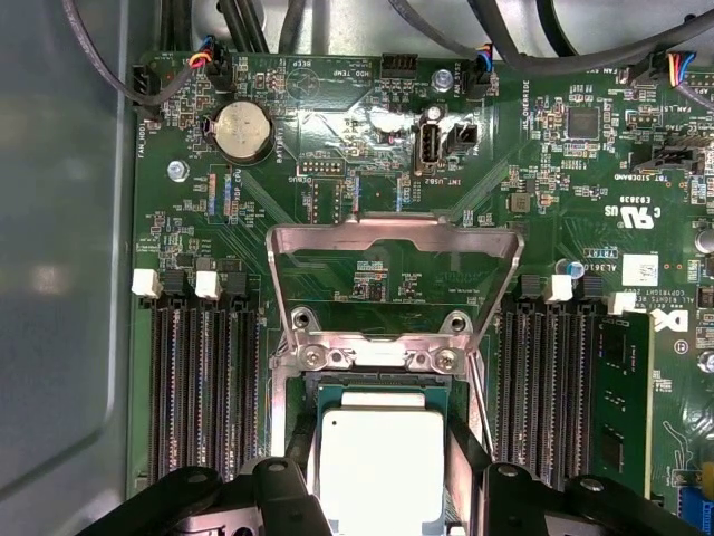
Comparing how far the spot at pixel 307,60 and the spot at pixel 69,376 are from the camera, the nearer is the spot at pixel 69,376.
Comparing how far the spot at pixel 617,299 and the spot at pixel 26,69 are from the camera, the farther is the spot at pixel 617,299.
Measured from the camera, the closer of the spot at pixel 39,364 and the spot at pixel 592,260 is the spot at pixel 39,364.
The photo places the spot at pixel 637,456 at a depth of 13.1 cm.
